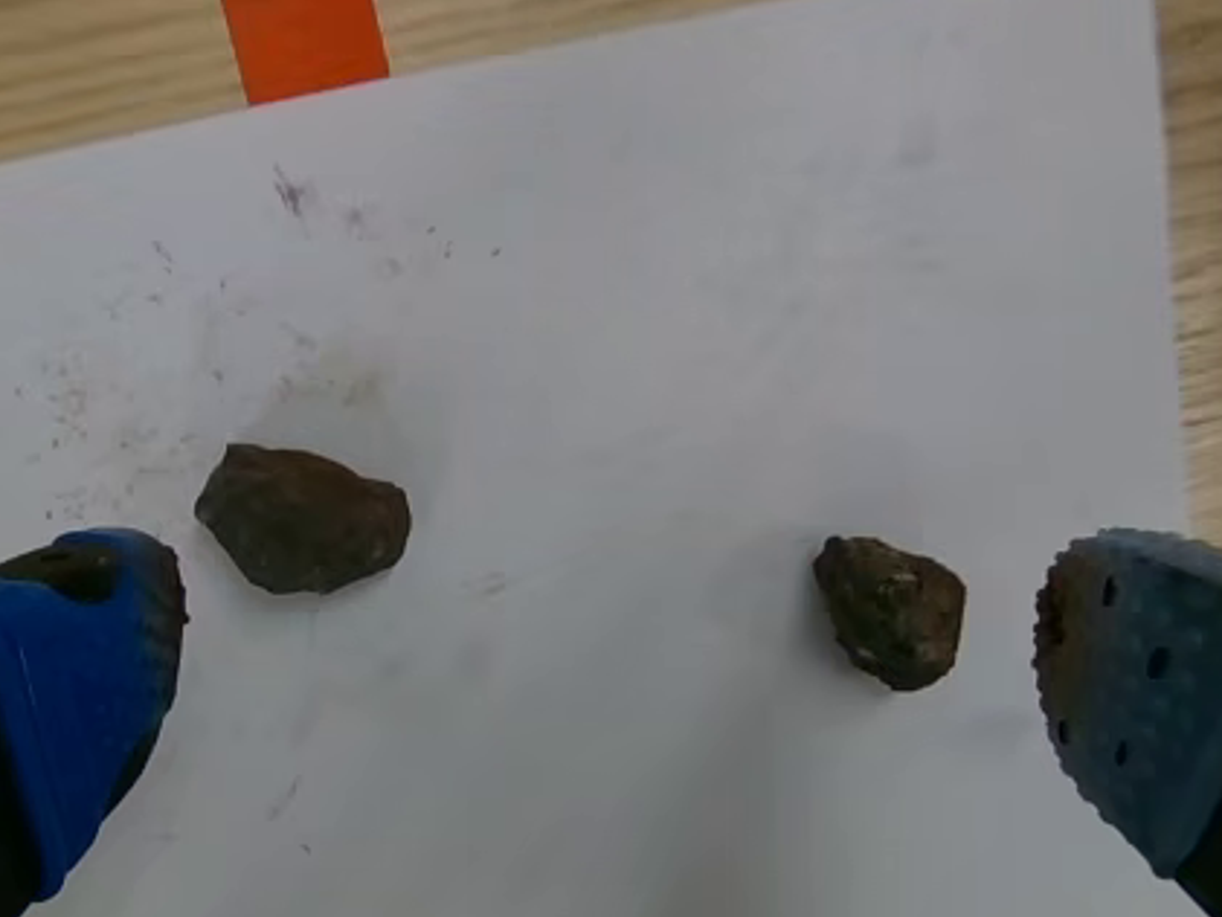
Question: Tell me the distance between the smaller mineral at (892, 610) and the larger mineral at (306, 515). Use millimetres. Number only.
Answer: 87

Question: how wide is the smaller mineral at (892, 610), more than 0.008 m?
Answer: yep

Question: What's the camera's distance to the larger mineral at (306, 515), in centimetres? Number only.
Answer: 15.5

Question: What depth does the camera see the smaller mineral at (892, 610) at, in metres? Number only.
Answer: 0.171

